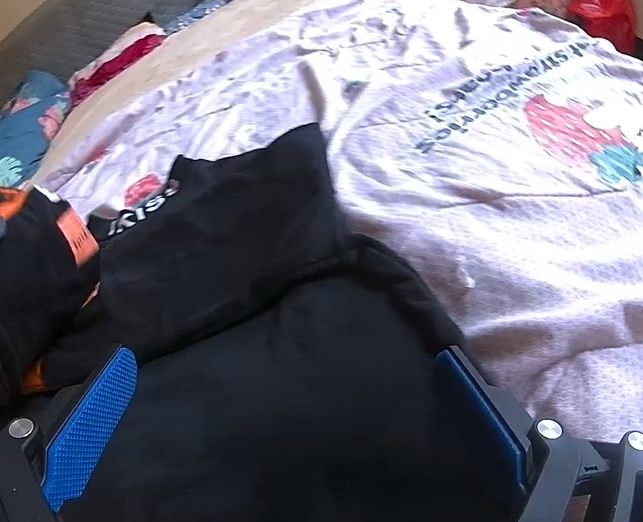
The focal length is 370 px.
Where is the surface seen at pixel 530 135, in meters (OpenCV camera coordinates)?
(0.161, -0.092, 0.238)

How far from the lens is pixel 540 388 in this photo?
0.461ft

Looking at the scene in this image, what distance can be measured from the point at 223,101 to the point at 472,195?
1.328 ft

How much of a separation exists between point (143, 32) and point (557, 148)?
181.9 cm

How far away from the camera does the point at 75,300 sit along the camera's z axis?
0.20m

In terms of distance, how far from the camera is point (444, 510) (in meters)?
0.12

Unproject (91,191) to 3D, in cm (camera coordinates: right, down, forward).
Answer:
(-34.9, -10.5, 48.0)

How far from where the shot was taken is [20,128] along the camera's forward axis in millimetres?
845

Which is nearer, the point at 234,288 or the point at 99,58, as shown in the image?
the point at 234,288

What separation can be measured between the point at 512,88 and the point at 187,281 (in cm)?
32.1

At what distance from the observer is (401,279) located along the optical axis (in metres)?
0.19

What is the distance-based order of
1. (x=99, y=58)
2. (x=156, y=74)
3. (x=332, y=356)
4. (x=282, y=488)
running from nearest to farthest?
(x=282, y=488), (x=332, y=356), (x=156, y=74), (x=99, y=58)

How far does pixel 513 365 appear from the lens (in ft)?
0.49

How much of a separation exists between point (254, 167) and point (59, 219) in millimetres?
169

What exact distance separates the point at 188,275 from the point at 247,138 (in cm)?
18.9

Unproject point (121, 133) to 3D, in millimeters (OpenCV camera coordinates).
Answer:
(-356, -231, 569)

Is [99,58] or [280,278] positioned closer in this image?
[280,278]

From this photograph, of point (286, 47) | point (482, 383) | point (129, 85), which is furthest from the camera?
point (129, 85)

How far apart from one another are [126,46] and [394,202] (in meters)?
1.71

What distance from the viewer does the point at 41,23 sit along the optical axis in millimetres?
1237

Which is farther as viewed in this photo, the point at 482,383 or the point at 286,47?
the point at 286,47

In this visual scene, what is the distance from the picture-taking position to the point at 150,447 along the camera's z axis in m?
0.18

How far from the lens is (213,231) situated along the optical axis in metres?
0.28
